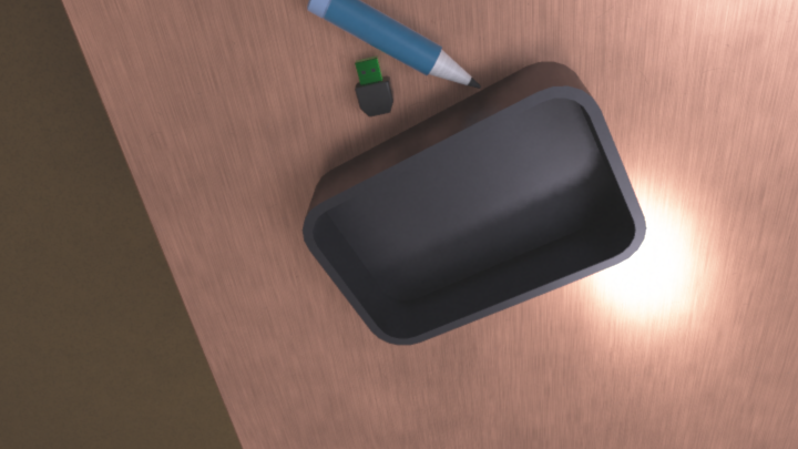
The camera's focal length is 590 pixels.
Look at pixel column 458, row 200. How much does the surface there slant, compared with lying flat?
0 degrees
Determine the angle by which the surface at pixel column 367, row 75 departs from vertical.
90 degrees
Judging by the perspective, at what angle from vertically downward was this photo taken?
31 degrees
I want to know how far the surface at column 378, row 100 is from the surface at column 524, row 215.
11.2 centimetres
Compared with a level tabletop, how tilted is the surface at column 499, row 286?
90 degrees
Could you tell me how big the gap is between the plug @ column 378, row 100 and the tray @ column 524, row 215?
1.5 centimetres
